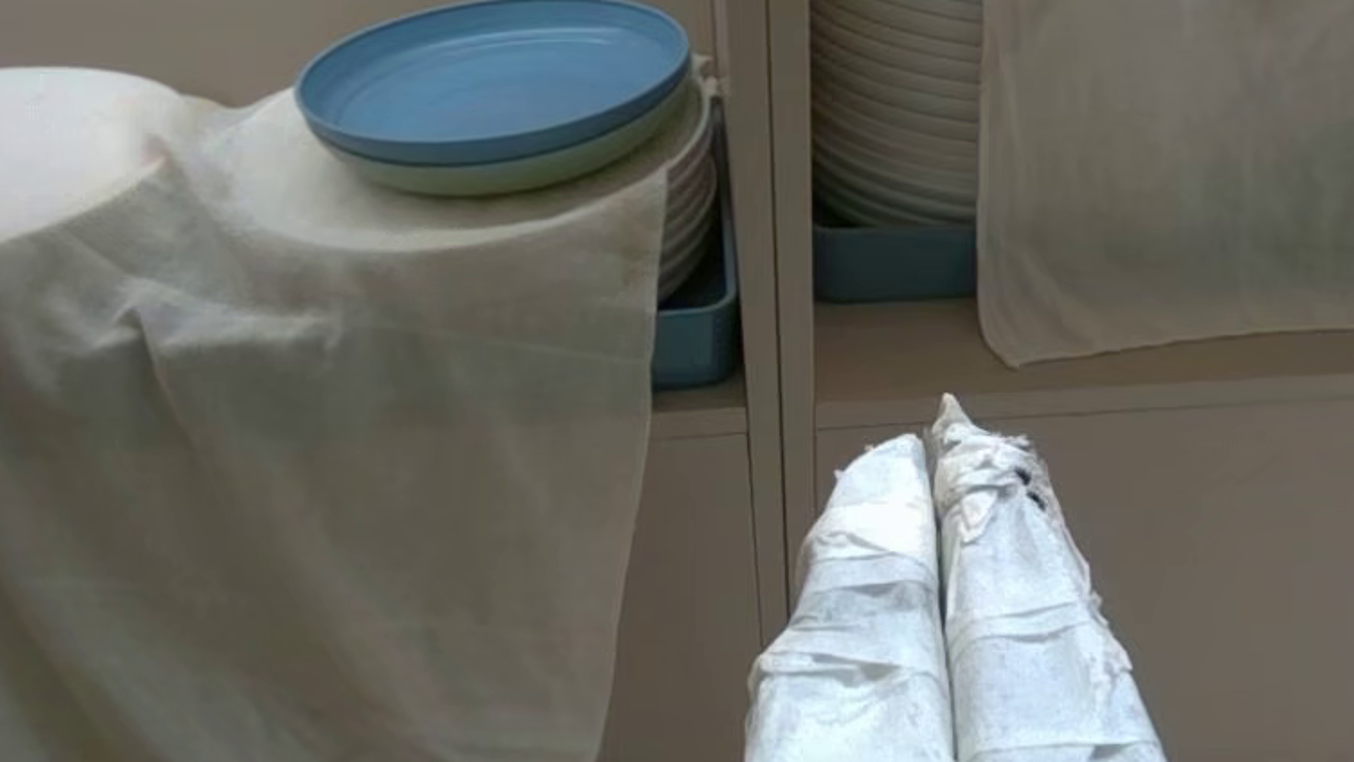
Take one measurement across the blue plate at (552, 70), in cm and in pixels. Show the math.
Physical span ≈ 18.8 cm
Edge pixels: (303, 112), (688, 48)
Apparent span = √((688 − 303)² + (112 − 48)²) = 390 px
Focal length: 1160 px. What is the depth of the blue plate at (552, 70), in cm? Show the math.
Distance = focal length × physical span ÷ apparent span = 1160 × 18.8 ÷ 390 = 55.9 cm
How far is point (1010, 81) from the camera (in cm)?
52.8
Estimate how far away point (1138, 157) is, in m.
0.552
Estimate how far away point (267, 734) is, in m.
0.583
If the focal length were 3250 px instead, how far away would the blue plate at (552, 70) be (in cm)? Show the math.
Distance = focal length × physical span ÷ apparent span = 3250 × 18.8 ÷ 390 = 156.7 cm
